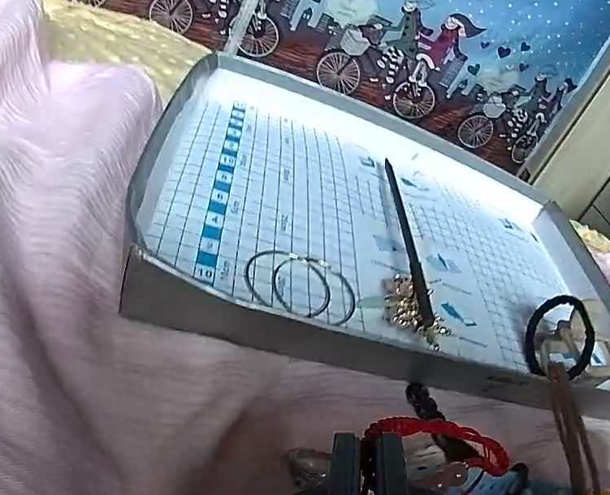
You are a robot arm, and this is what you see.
How much distance separates the camera from the point at (222,332)? 20 cm
Next, the distance between the point at (2,9) and the point at (487,121). 104 cm
Is the point at (441,415) more in the foreground than the point at (2,9)? (yes/no) Yes
